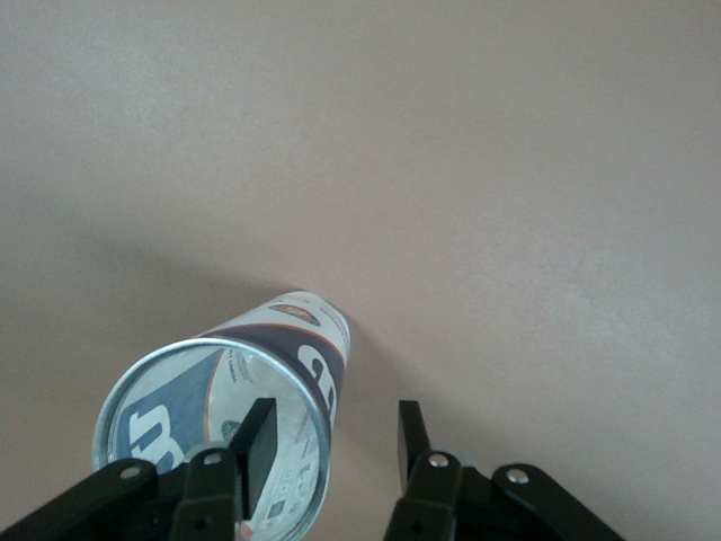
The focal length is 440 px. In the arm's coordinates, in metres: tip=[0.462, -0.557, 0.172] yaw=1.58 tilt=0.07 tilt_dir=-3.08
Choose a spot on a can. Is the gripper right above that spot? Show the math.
Can: pixel (181, 400)
Spot straight below the gripper: (336, 440)
Offset right in the image ≈ -0.067 m
Offset up in the image ≈ 0.010 m
Image right, in the arm's axes = (cos(yaw), sin(yaw)) = (cos(1.58), sin(1.58)) = (-0.009, 1.000)
Image up, in the arm's axes = (-sin(yaw), cos(yaw)) = (-1.000, -0.009)
Move = offset right × image right + offset up × image up = -0.067 × (-0.009, 1.000) + 0.010 × (-1.000, -0.009) = (-0.009, -0.067) m
New position = tip + move = (0.462, -0.557) + (-0.009, -0.067) = (0.453, -0.624) m
Distance to move = √((-0.009)² + (-0.067)²) = 0.068 m
Lined up (within 0.02 m)? 0.068 ≥ 0.02, so no
